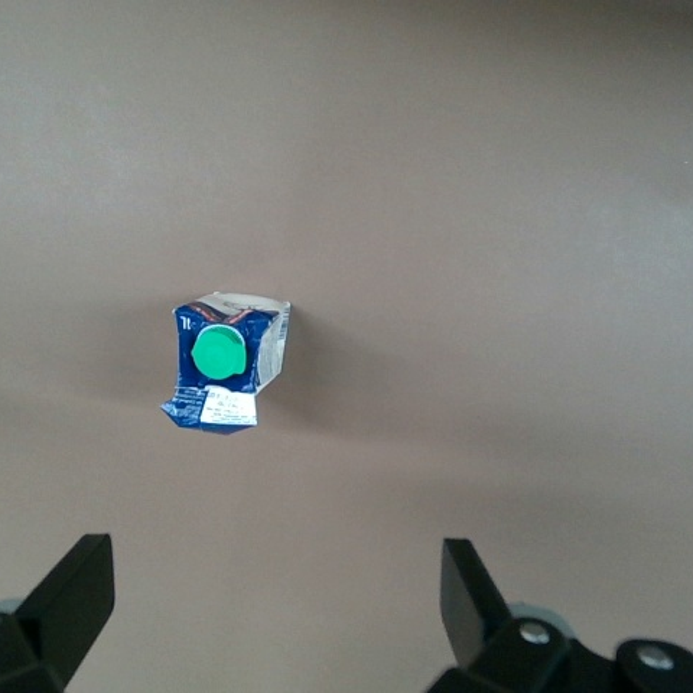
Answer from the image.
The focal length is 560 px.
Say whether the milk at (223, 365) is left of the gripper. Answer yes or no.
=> yes
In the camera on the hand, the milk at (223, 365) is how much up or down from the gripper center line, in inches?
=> It's 1.1 in up.
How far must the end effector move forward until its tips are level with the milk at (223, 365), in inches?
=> About 7.6 in along the axis.
